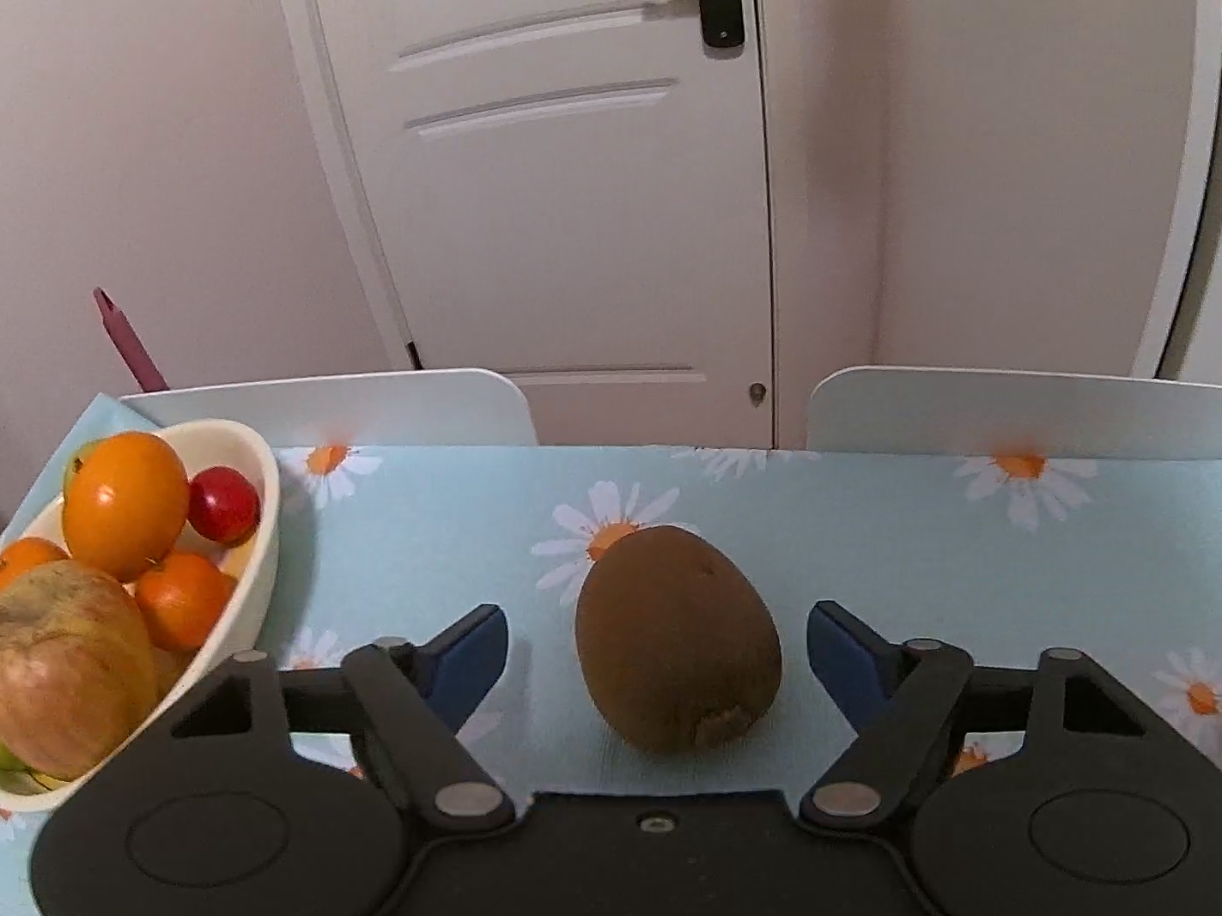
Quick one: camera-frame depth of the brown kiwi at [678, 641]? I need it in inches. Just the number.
5.6
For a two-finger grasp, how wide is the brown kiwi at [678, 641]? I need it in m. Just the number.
0.048
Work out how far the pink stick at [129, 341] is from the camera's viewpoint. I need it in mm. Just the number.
368
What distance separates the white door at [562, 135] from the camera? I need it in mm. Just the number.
959
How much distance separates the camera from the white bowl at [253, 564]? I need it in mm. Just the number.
171
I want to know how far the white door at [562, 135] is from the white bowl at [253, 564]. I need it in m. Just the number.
0.984
